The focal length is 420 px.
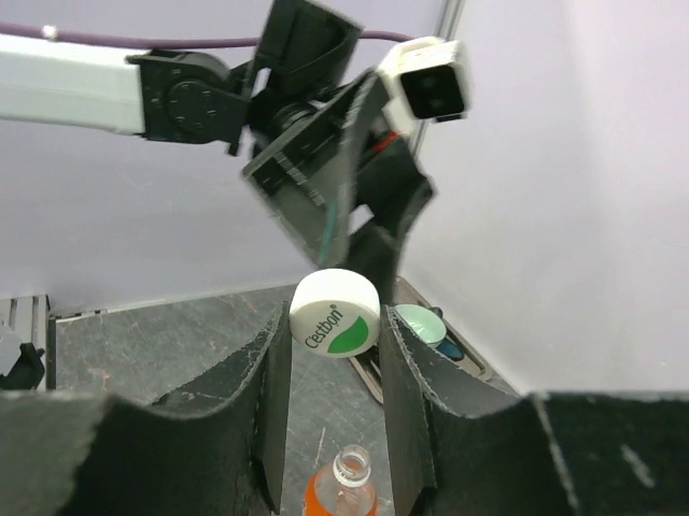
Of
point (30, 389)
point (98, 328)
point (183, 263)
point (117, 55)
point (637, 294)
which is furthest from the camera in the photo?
point (183, 263)

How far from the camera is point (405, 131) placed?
11.90 inches

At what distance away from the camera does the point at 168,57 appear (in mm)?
284

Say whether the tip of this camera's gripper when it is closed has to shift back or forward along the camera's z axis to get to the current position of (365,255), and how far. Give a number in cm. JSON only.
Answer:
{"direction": "forward", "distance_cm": 14.3}

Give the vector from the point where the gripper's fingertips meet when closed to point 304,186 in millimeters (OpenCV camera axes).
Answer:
(-19, -61, 82)

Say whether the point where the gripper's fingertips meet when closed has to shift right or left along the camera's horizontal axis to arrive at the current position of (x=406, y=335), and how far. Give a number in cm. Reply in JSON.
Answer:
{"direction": "right", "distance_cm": 1.9}

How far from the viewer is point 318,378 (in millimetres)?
695

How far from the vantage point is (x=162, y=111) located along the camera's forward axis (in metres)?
0.290

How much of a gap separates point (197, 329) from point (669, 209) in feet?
2.440

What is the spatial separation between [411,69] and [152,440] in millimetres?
273

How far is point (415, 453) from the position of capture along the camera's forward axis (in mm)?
78

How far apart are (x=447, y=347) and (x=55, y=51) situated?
2.277 ft

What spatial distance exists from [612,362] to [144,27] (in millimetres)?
860

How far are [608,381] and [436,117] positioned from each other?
576mm

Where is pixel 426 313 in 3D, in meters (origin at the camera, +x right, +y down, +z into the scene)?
(0.161, 0.104, 0.803)

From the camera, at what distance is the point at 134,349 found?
0.671 m

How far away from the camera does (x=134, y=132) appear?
30.0 cm

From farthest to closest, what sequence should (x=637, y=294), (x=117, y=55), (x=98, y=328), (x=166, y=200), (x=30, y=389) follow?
(x=166, y=200) → (x=98, y=328) → (x=637, y=294) → (x=30, y=389) → (x=117, y=55)

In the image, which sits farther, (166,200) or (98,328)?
(166,200)

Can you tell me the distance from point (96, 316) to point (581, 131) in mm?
852

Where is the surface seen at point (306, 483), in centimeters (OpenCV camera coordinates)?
(-4.7, 29.0, 54.0)

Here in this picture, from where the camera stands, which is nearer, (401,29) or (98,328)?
(98,328)

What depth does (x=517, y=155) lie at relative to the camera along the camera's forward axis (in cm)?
74.8

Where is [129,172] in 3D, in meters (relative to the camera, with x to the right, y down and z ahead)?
(-0.354, -0.144, 0.695)

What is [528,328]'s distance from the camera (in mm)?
764

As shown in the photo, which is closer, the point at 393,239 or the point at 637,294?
the point at 393,239

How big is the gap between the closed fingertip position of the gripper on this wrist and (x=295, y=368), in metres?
0.586
